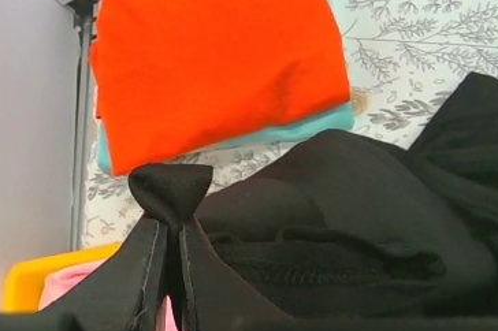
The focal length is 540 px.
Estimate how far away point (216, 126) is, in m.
0.46
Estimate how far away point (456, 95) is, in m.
0.42
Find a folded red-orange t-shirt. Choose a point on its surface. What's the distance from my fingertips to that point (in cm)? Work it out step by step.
Where the fingertips would meet: pixel (170, 223), depth ≈ 14.9 cm
Folded red-orange t-shirt: pixel (220, 58), depth ≈ 47.3 cm
Forward = object depth - fingertip depth = 47.3 - 14.9 = 32.4 cm
Right of the fingertips ≈ 4.2 cm
Down from the fingertips ≈ -10.6 cm
Straight-line distance = √(forward² + right² + down²) = √(32.4² + 4.2² + (-10.6)²) = 34.3 cm
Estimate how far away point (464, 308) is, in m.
0.32
